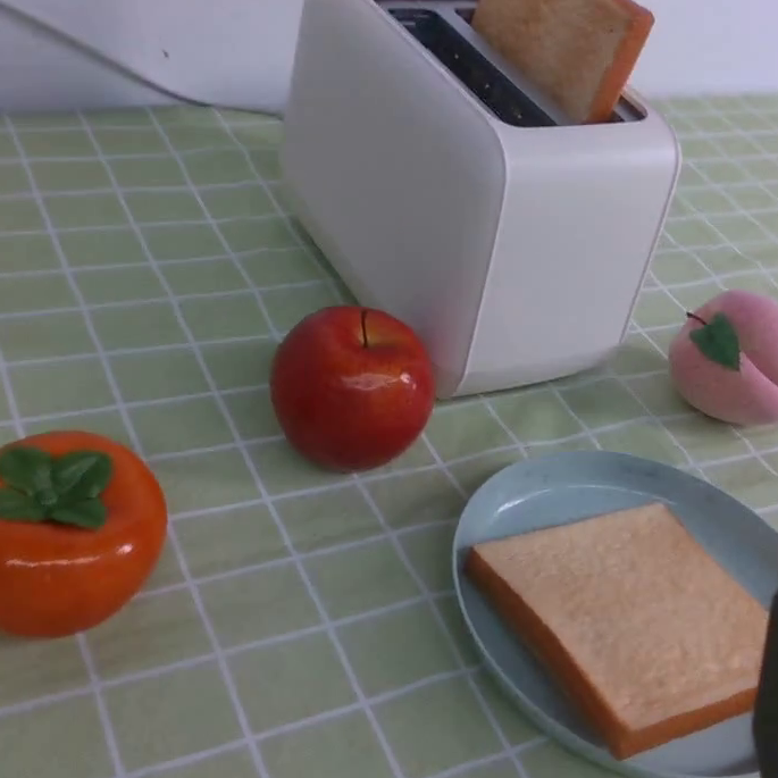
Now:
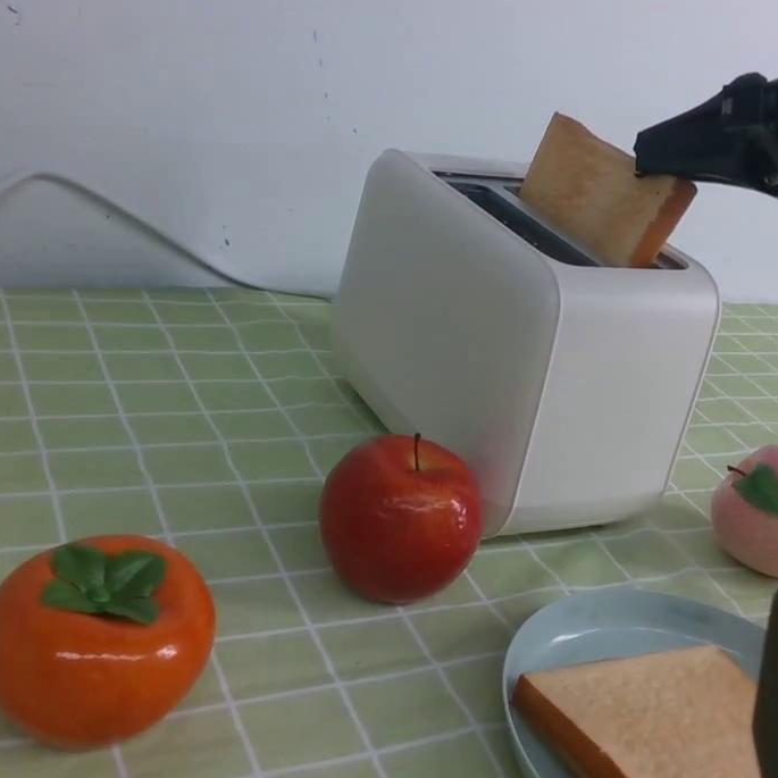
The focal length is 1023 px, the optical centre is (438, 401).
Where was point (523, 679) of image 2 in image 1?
[471, 550]
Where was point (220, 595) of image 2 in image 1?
[175, 475]
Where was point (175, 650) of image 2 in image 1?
[127, 546]
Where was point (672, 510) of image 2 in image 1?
[632, 352]
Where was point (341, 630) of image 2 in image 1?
[297, 502]
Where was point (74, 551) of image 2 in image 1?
[18, 454]
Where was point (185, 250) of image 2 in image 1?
[126, 70]
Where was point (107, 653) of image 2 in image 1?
[58, 561]
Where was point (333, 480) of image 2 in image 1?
[282, 357]
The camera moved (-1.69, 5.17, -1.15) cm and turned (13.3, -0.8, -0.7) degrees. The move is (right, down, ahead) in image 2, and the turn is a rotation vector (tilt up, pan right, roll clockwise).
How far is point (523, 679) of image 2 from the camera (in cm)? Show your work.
Match in image 1: (471, 550)
Lens distortion: small
With the camera's turn undone = (471, 550) rotated by (-13.3, 0.8, 0.7) degrees = (484, 806)
Parallax in y = 806 - 679 = 127 px
Pixels from centre = 806 - 401 = 405 px
Depth = (focal length * move down - pixels from centre * move ahead) / parallax = (1023 * 5.17 - 405 * (-1.15)) / 127 = (5288.91 - (-465.75)) / 127 = 5754.66 / 127 = 45.3 cm
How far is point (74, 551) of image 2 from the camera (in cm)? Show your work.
Match in image 1: (18, 454)
Lens distortion: small
With the camera's turn undone = (18, 454) rotated by (-13.3, 0.8, 0.7) degrees = (16, 693)
Parallax in y = 693 - 551 = 142 px
Pixels from centre = 693 - 401 = 292 px
Depth = (focal length * move down - pixels from centre * move ahead) / parallax = (1023 * 5.17 - 292 * (-1.15)) / 142 = (5288.91 - (-335.8)) / 142 = 5624.71 / 142 = 39.6 cm
